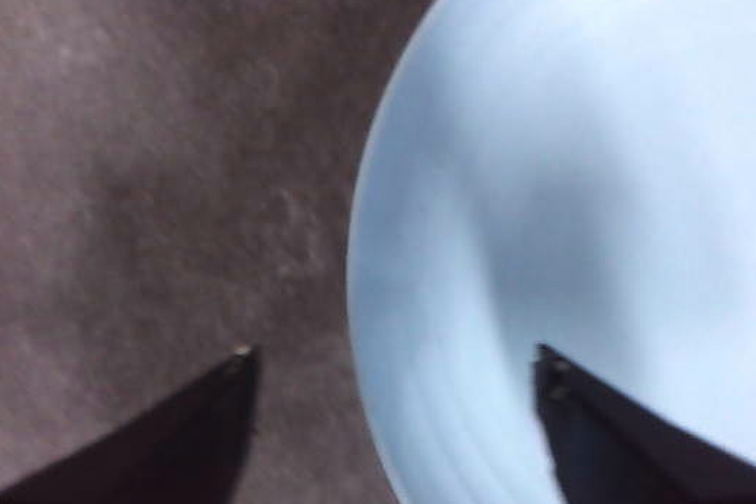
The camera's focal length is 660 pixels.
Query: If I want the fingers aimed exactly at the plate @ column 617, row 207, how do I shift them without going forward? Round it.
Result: right: 5 centimetres, then up: 2 centimetres
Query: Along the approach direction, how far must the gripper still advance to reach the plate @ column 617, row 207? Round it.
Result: roughly 4 centimetres
